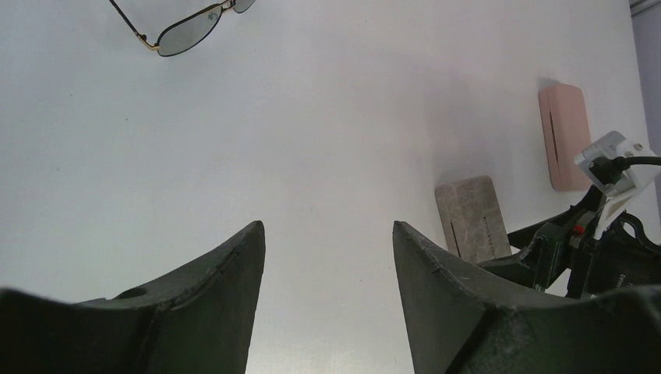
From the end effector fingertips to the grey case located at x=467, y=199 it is 27.3 centimeters.
